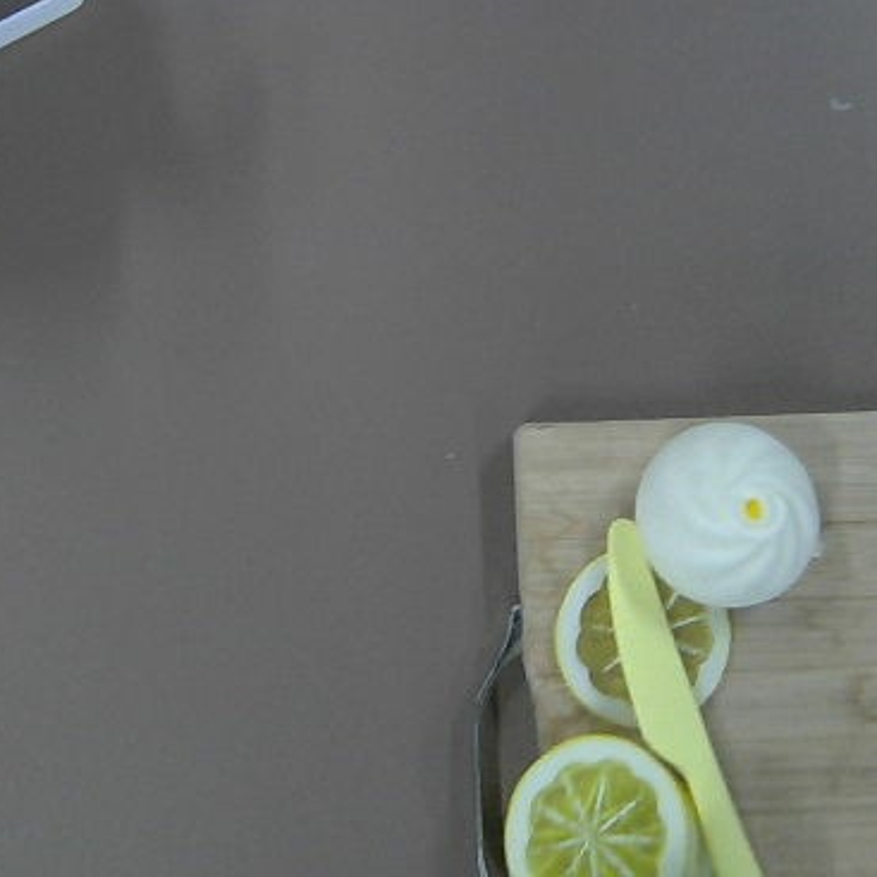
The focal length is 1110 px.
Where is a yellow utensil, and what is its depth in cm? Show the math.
Location: (670, 715)
Edges: (637, 716), (691, 697)
Apparent span = sqrt((691 - 637)^2 + (716 - 697)^2) = 57 px
True span ≈ 1.8 cm
Depth = focal length * true span / apparent span = 1110 * 1.8 / 57 = 35.1 cm
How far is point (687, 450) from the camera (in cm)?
35.4
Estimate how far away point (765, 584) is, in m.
0.34
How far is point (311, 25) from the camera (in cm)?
45.4
